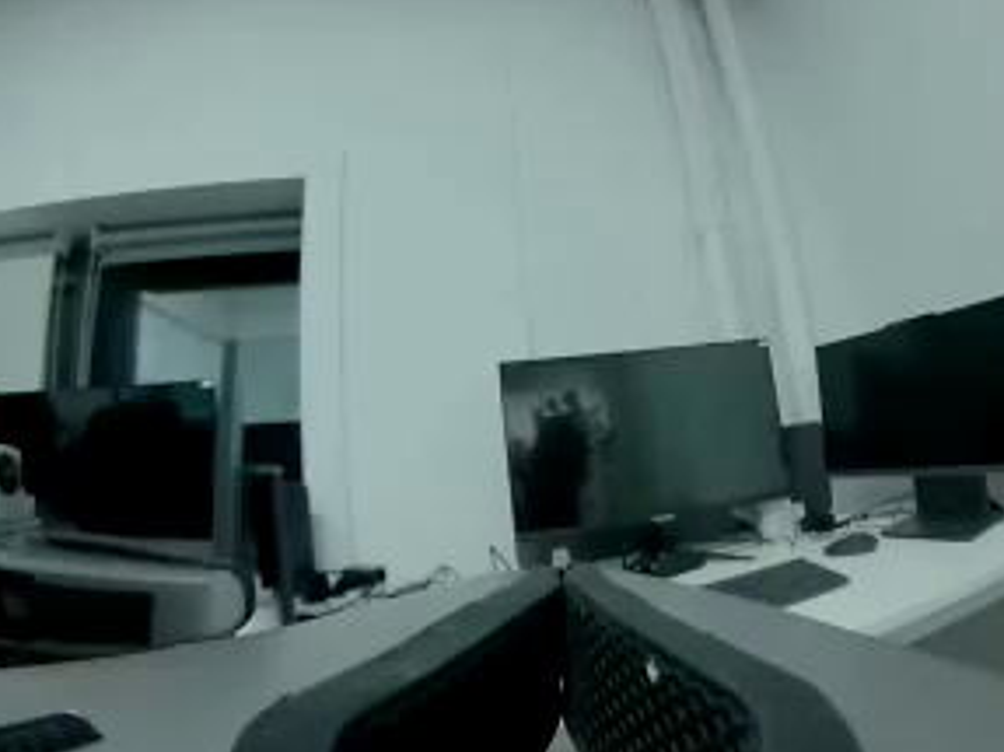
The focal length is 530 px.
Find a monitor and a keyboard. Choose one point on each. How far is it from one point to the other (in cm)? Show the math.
Monitor: at (634, 438), depth ≈ 107.5 cm
Keyboard: at (792, 582), depth ≈ 78.2 cm
Offset across the image ≈ 29.6 cm
Depth offset = 107.5 - 78.2 = 29.3 cm
Straight-line distance = √(offset across the image² + depth offset²) = √(29.6² + 29.3²) = 41.6 cm
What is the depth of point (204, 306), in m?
1.360
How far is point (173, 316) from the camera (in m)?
1.338
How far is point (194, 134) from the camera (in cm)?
127.9
